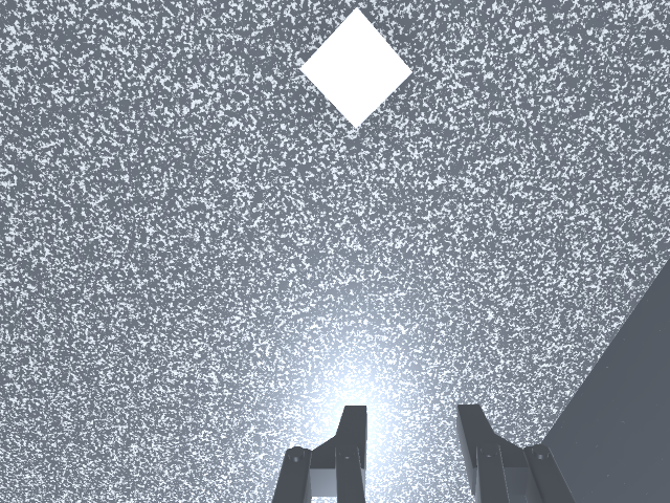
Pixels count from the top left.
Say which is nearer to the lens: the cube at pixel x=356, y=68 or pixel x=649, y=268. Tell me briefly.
The cube at pixel x=356, y=68, I think.

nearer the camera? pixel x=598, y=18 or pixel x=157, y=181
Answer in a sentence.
The nearer one is pixel x=598, y=18.

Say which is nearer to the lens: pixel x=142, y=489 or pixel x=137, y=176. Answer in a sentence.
Pixel x=137, y=176 is nearer the lens.

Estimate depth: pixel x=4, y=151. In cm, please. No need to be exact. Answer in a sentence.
Its depth is about 28cm.

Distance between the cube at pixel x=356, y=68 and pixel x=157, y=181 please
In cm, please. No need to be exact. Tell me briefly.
About 14cm.

